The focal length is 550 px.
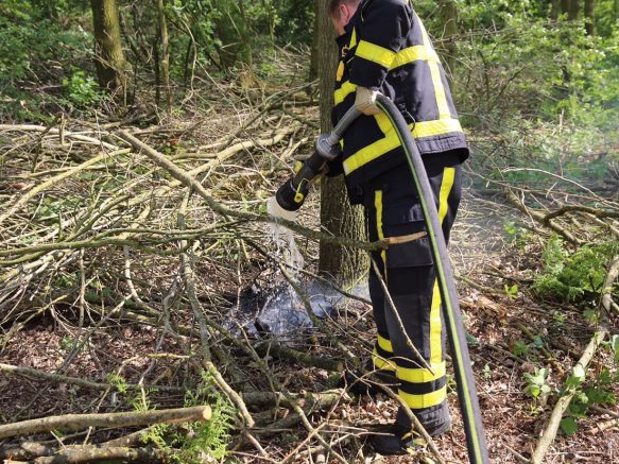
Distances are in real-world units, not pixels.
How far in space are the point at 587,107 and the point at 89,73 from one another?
695 cm

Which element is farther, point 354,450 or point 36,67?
point 36,67

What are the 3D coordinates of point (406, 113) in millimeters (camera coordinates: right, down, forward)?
(407, -502, 2309)

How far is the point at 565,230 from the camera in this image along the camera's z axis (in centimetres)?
382

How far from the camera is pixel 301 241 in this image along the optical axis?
12.7ft

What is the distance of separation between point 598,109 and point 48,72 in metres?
7.49

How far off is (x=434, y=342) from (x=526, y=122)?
18.2ft

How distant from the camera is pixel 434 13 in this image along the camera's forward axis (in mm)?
7528

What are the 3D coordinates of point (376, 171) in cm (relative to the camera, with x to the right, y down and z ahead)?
(28, -26, 233)

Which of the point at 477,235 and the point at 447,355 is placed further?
the point at 477,235

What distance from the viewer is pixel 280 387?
2401mm

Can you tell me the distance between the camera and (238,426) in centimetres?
231

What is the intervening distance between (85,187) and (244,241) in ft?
4.95

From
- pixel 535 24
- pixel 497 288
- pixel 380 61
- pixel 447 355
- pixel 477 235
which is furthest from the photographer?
pixel 535 24

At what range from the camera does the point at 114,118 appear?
20.8 feet

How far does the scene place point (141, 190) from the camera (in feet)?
13.4

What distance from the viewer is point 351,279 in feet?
11.5

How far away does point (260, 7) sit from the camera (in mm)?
9685

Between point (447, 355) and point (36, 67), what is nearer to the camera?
point (447, 355)

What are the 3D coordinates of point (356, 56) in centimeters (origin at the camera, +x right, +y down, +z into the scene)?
(19, -73, 227)

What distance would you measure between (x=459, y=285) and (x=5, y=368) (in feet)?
8.46

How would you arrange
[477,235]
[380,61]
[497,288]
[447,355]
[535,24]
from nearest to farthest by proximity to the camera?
[380,61], [447,355], [497,288], [477,235], [535,24]

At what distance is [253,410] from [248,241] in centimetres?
93
